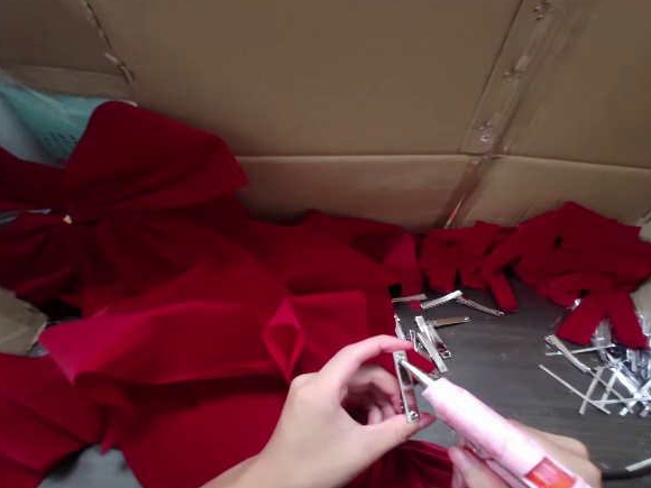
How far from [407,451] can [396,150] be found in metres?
0.383

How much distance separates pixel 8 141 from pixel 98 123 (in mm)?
162

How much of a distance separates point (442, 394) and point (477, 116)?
35.4 centimetres

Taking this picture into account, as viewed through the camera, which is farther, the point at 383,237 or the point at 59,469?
the point at 383,237

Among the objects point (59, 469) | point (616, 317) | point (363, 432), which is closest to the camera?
point (363, 432)

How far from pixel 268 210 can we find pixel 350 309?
213 mm

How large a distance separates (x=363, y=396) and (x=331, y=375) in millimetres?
66

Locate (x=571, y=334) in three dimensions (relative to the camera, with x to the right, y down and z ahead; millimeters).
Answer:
(289, 140, 388)

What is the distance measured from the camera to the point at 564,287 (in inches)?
17.34

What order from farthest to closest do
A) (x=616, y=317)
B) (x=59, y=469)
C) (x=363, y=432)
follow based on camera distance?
1. (x=616, y=317)
2. (x=59, y=469)
3. (x=363, y=432)

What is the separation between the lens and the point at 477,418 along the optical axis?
174 millimetres

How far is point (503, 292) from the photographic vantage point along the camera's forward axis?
0.432 m

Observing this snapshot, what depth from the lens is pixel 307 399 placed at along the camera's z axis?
198mm

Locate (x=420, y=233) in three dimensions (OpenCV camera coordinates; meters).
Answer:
(0.144, -0.020, 0.542)

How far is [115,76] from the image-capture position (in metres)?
0.338

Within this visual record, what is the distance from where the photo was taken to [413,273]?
0.455 m

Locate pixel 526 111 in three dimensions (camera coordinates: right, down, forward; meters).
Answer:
(0.208, -0.178, 0.379)

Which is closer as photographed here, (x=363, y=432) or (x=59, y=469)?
(x=363, y=432)

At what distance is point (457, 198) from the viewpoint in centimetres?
48.9

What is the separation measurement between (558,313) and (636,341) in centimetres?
8.6

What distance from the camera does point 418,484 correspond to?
24.0cm

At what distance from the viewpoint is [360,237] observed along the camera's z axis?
49.7cm
